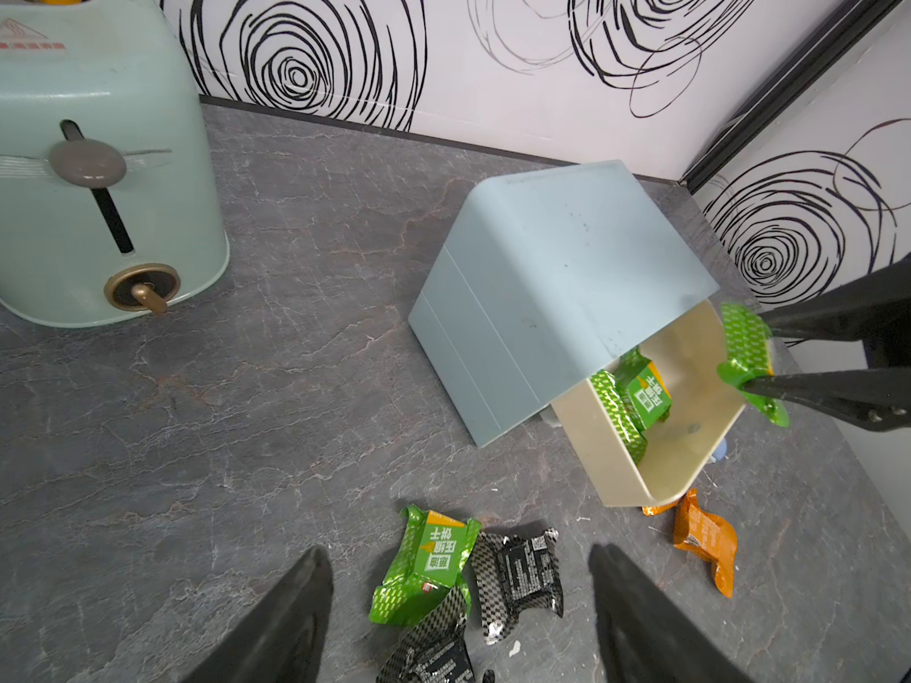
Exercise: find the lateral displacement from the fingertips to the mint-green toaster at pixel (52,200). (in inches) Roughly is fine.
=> 8 in to the left
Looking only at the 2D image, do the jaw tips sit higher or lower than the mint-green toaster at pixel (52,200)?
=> lower
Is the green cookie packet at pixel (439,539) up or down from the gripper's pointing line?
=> down
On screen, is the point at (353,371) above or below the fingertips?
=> above
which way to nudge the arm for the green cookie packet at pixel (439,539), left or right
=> left
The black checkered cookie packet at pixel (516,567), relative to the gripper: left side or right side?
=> right
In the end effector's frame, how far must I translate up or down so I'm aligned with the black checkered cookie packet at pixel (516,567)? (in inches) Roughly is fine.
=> 7 in down
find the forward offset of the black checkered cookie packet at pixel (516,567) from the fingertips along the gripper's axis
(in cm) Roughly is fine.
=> around 12 cm
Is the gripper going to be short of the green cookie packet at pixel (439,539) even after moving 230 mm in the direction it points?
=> no
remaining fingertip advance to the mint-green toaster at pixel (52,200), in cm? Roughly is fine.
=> around 13 cm
